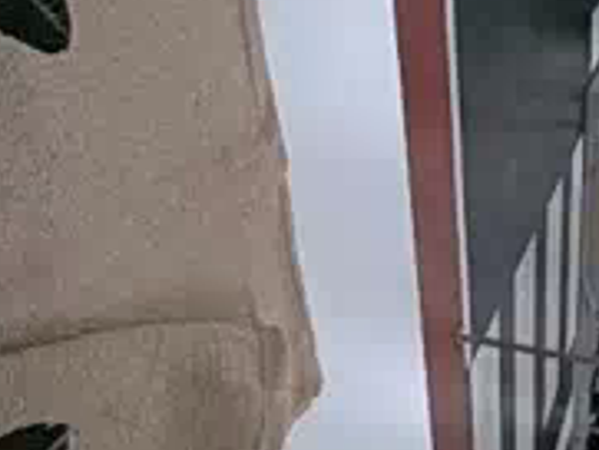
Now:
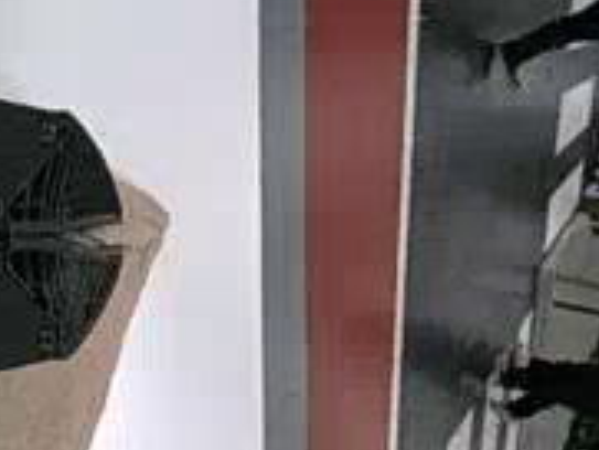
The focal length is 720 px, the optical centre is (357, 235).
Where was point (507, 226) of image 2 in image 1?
[551, 52]
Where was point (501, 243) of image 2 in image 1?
[546, 69]
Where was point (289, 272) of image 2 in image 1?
hidden
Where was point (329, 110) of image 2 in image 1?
out of view
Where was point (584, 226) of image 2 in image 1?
out of view
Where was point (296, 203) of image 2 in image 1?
hidden
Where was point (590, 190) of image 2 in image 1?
out of view
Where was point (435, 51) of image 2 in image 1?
out of view
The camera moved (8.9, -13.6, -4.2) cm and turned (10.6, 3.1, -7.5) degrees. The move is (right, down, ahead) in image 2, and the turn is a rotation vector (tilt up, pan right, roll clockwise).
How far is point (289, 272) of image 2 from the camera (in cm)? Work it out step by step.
Match in image 1: hidden, so can't triangulate
Depth ≈ 238.7 cm
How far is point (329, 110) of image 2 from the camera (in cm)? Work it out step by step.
Match in image 1: out of view, so can't triangulate
Depth ≈ 244.6 cm
